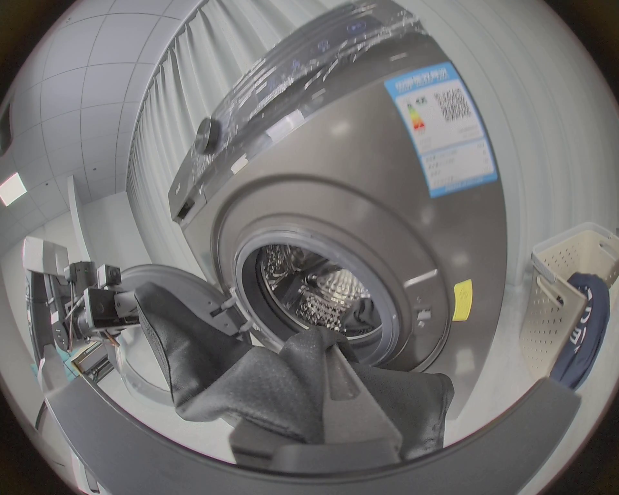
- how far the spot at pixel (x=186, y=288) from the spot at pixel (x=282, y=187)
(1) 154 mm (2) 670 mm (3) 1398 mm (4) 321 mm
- 4
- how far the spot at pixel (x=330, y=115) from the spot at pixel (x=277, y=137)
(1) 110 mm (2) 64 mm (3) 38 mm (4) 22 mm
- 2
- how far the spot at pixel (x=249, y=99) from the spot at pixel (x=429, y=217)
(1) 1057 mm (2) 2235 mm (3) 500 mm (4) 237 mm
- 4
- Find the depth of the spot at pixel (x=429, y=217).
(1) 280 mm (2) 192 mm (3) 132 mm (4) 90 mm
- 3
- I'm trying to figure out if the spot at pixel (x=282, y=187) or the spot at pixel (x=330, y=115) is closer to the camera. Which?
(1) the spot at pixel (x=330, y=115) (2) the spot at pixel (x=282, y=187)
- 1
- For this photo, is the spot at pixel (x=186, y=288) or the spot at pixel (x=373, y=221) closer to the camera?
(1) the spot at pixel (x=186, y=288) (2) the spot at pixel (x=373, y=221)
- 2
